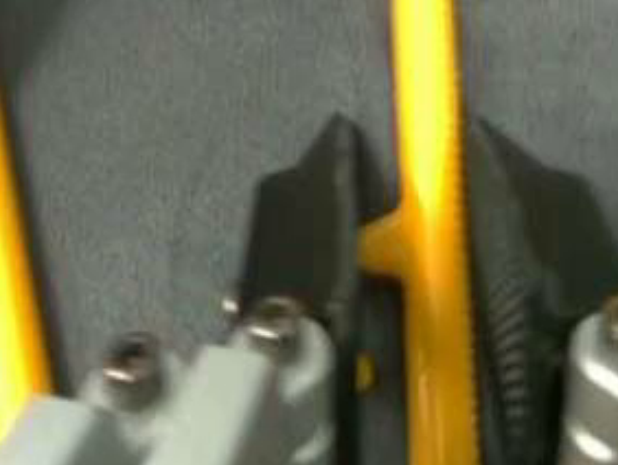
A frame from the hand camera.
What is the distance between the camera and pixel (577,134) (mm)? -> 139 mm.
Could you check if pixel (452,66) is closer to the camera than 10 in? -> Yes.
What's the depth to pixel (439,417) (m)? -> 0.126 m.
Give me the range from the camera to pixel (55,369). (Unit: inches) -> 5.3 in.
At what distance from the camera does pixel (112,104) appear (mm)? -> 140 mm.
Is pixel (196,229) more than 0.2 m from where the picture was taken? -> No.
